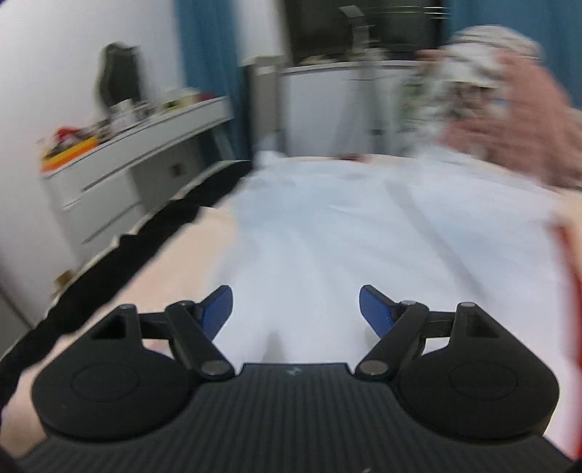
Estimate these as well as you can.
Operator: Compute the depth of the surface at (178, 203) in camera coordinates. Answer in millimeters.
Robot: 464
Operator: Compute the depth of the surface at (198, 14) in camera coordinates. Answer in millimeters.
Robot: 1279
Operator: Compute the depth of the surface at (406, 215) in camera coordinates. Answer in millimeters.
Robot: 341
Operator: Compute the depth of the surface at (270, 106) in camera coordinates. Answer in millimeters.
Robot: 1062
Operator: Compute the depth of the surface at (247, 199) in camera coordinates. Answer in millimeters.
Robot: 463
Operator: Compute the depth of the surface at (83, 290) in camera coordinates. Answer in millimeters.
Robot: 304
